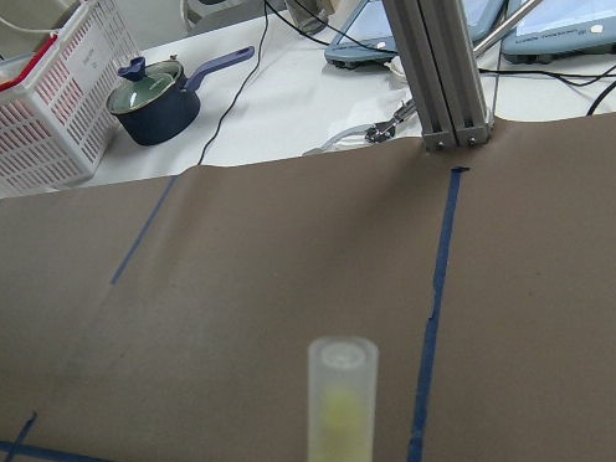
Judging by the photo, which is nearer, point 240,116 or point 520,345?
point 520,345

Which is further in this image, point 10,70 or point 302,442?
point 10,70

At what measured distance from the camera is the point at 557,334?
0.426 m

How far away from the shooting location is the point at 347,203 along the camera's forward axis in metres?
0.619

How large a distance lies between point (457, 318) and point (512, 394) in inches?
3.06

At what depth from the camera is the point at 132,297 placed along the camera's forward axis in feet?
2.145

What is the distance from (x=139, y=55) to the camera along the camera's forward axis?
4.454 ft

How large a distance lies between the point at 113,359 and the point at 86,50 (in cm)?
79.5

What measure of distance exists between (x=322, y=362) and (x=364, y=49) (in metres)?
0.919

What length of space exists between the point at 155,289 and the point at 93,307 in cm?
8.7

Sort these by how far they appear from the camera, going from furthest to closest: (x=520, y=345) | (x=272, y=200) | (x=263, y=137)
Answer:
1. (x=263, y=137)
2. (x=272, y=200)
3. (x=520, y=345)

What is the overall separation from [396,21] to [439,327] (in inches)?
10.63

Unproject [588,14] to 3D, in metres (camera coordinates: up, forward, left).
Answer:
(0.301, 0.811, -0.388)

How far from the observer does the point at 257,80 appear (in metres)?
1.143

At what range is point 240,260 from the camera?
0.624 metres

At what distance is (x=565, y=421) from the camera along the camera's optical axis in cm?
38.2

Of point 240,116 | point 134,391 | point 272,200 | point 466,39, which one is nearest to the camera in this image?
point 466,39

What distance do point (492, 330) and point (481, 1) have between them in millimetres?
683

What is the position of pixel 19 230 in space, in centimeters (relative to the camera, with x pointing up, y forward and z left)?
(0.1, 88.0, 45.0)

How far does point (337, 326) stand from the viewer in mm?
510

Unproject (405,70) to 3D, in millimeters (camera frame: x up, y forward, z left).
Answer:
(153, 550, -92)

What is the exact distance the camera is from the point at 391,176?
24.37 inches

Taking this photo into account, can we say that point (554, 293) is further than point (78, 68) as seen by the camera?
No
